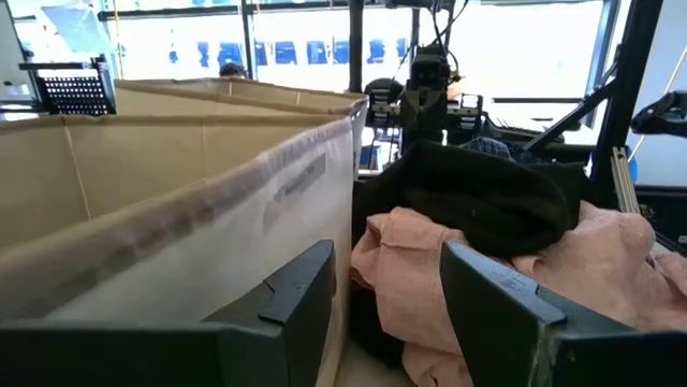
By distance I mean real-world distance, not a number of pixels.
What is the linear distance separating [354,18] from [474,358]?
1.180 meters

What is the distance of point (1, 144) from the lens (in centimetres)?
29.3

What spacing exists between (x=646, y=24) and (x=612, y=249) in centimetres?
55.7

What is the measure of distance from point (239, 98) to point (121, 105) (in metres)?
0.162

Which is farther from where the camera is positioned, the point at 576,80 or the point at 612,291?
the point at 576,80

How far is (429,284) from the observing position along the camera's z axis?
0.251 meters

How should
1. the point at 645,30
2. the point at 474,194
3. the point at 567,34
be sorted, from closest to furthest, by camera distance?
the point at 474,194 < the point at 645,30 < the point at 567,34

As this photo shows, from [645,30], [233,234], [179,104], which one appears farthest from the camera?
[645,30]

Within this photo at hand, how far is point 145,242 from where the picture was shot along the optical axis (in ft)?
0.232

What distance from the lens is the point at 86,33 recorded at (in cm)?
329.3

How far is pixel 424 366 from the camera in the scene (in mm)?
263

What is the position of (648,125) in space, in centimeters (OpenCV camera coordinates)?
(58.4, -13.8, 66.4)

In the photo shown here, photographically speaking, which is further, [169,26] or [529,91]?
[169,26]

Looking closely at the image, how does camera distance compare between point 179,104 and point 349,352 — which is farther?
point 179,104

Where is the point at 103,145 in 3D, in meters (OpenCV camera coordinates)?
(-0.249, -0.052, 0.352)

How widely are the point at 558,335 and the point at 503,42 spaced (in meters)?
2.746

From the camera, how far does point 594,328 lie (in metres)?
0.055

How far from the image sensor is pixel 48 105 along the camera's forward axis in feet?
8.166

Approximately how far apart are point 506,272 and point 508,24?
274.2 centimetres

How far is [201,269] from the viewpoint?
88 mm

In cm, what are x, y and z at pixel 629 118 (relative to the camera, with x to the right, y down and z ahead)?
(52.5, -14.4, 63.7)

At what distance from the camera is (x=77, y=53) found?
3.372m

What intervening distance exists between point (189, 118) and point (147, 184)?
87mm
